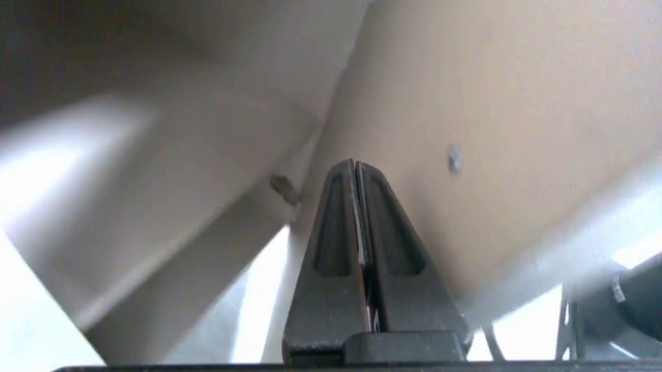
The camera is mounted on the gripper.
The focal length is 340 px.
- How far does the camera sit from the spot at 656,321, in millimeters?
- Its depth is about 344 mm.
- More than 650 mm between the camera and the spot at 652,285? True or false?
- false
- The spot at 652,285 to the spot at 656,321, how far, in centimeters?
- About 4 cm apart.
